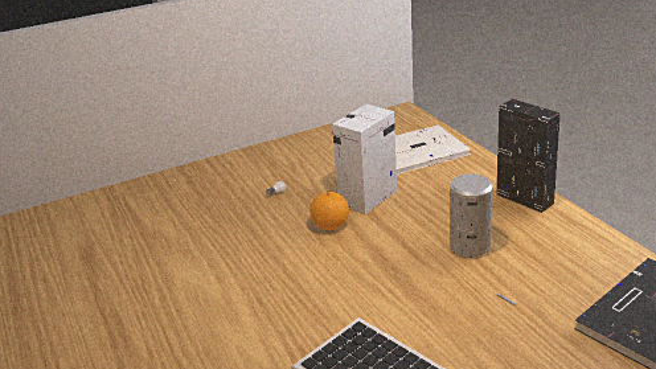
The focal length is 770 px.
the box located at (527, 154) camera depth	1.31 m
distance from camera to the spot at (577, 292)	1.15 m
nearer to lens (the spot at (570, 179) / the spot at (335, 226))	The spot at (335, 226)
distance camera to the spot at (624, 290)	1.12 m
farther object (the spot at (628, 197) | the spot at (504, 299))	The spot at (628, 197)
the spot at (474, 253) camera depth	1.23 m
